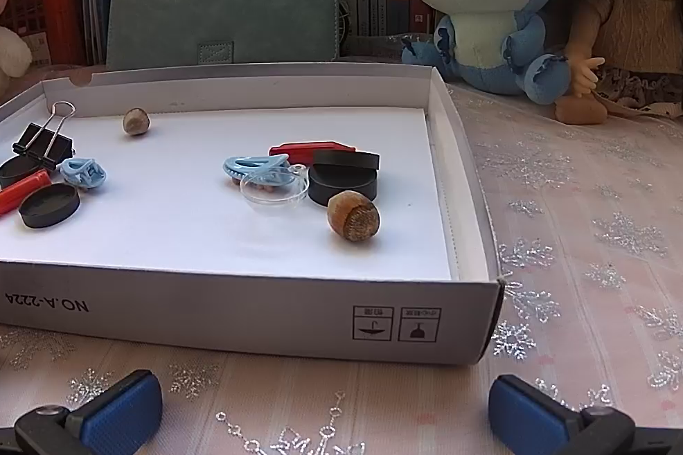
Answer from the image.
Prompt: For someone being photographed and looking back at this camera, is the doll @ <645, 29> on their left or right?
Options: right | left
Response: left

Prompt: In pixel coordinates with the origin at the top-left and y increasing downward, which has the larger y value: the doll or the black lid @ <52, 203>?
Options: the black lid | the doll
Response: the black lid

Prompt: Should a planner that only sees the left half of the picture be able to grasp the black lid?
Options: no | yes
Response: yes

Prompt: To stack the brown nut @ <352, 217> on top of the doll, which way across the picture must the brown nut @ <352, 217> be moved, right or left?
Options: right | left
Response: right

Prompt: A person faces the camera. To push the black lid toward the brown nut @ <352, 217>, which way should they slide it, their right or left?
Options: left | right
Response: left

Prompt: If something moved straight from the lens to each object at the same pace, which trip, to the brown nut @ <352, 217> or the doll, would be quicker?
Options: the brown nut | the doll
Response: the brown nut

